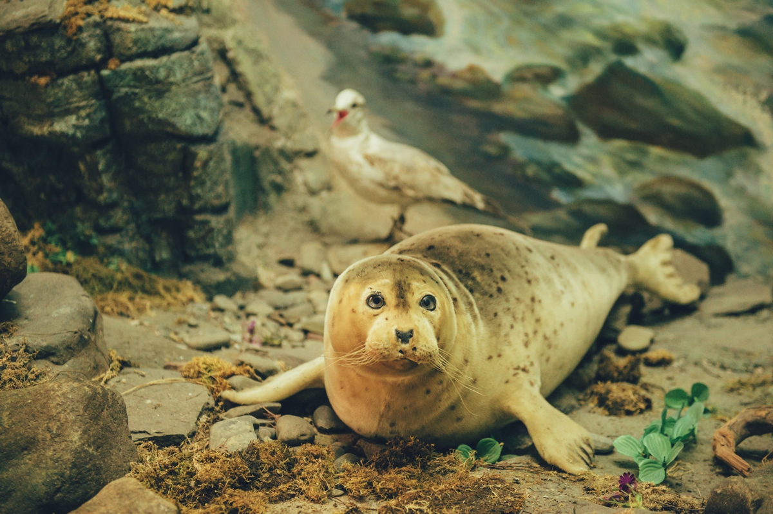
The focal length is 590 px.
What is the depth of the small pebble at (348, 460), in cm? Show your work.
Endpoints: (334, 466), (358, 456)
Actual size: about 12.6 cm
Size in pixels = sqrt((358 - 334)^2 + (466 - 456)^2) = 26 px
Distance from the camera = focal length * actual size / size in pixels = 590 * 12.6 / 26 = 285.9 cm
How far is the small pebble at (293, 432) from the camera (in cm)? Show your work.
Endpoints: (276, 430), (314, 430)
Actual size: about 19.8 cm
Size in pixels = 314 - 276 = 38 px
Distance from the camera = focal length * actual size / size in pixels = 590 * 19.8 / 38 = 307.4 cm
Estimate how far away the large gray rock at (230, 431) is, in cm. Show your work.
Endpoints: (209, 436), (257, 436)
Actual size: about 22.9 cm
Size in pixels = 257 - 209 = 48 px
Distance from the camera = focal length * actual size / size in pixels = 590 * 22.9 / 48 = 281.5 cm
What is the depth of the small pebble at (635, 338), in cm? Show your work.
Endpoints: (617, 336), (653, 336)
Actual size: about 29.7 cm
Size in pixels = 653 - 617 = 36 px
Distance from the camera = focal length * actual size / size in pixels = 590 * 29.7 / 36 = 486.8 cm
